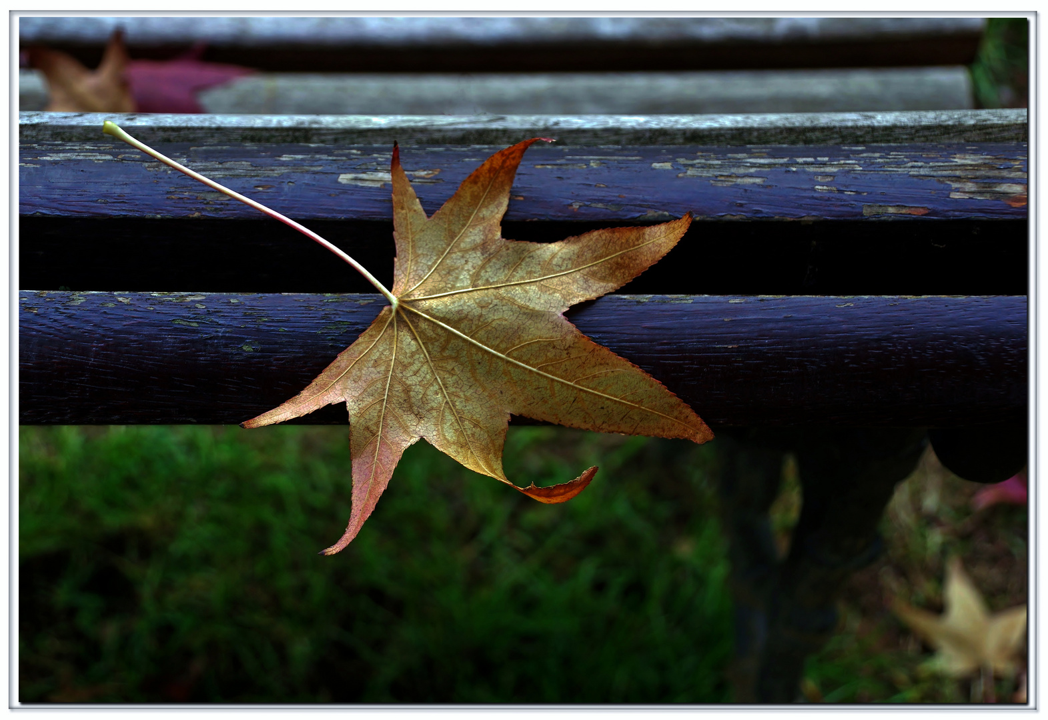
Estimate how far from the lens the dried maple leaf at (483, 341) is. Approx. 243 mm
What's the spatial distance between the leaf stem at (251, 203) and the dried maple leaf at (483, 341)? Approx. 80 mm
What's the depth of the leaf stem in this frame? Approx. 252 mm
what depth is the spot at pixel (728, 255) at Approx. 270 mm
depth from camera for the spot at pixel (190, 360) Approx. 246 mm
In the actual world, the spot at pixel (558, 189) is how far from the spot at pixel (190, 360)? Approx. 119 mm
